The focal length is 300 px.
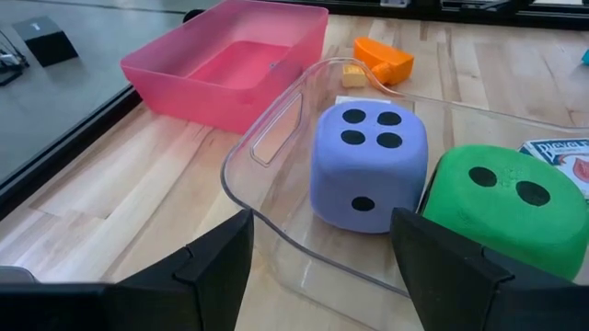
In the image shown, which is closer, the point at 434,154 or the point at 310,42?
the point at 434,154

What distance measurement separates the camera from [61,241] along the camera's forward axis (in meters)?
0.258

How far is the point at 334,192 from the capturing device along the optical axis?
0.216m

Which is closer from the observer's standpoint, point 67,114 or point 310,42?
point 310,42

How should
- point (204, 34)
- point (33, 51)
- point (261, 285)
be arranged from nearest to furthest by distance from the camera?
point (261, 285)
point (204, 34)
point (33, 51)

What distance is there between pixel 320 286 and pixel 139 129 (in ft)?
0.955

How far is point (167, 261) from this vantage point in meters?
0.067

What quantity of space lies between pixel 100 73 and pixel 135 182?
257.4 cm

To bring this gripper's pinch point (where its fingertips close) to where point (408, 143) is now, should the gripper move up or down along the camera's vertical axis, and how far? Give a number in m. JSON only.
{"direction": "up", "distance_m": 0.036}

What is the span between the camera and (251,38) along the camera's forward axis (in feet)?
1.756

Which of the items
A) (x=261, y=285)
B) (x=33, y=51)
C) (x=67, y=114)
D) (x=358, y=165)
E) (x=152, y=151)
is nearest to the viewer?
(x=358, y=165)

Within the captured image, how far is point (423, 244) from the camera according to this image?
82 millimetres

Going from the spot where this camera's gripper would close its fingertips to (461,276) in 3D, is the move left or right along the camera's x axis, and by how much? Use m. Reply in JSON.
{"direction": "right", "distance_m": 0.027}

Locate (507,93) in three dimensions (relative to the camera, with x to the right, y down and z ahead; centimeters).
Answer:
(28.4, -10.2, 39.9)

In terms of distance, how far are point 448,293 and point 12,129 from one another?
2555 millimetres

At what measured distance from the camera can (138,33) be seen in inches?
113.12

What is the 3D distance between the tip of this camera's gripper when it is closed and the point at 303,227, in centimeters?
15.3

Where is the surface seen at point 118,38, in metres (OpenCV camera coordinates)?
(-1.697, -1.240, 2.801)

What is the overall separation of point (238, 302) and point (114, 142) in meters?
0.337

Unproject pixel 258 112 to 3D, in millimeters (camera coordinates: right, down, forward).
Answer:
(-43, -62, 330)

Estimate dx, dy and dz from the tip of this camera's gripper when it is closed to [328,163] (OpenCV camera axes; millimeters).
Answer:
(11, -23, 94)

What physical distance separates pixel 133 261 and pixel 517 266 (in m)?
0.259

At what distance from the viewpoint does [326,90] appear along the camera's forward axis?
40.7 cm

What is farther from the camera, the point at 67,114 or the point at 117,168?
the point at 67,114

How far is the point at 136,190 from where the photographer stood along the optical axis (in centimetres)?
29.6

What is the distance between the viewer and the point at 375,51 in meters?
0.428

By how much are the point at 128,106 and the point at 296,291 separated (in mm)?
330
